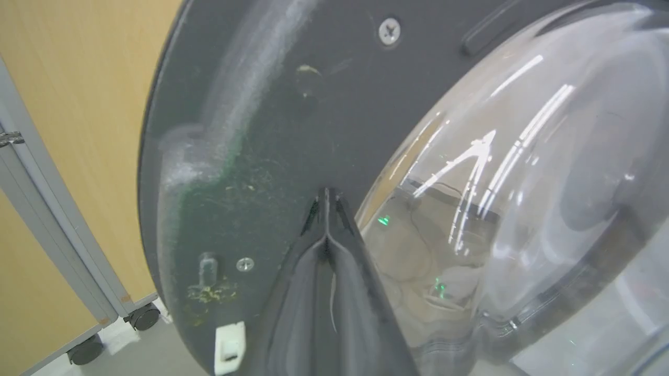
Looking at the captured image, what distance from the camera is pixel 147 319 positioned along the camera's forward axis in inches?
25.10

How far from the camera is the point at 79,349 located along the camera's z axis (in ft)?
1.832

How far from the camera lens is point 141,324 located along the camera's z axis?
2.060ft

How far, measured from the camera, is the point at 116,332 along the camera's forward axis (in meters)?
0.624

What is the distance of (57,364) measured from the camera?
1.781 ft

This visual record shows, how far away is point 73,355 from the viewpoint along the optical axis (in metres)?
0.548
